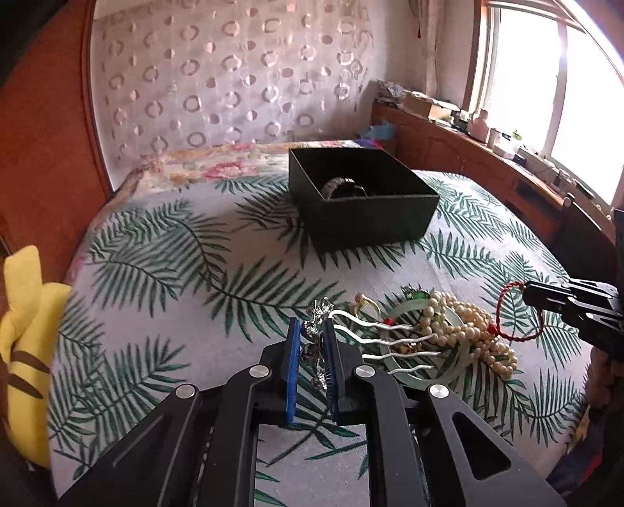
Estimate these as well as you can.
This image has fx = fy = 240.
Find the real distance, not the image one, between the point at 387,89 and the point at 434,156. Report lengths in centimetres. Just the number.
85.3
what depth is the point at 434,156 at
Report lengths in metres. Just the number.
1.410
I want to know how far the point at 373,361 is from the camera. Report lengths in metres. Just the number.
0.149
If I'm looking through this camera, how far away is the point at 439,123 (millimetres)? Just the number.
1323
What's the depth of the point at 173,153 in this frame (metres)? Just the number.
1.094
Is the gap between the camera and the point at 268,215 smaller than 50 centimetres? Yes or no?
Yes.
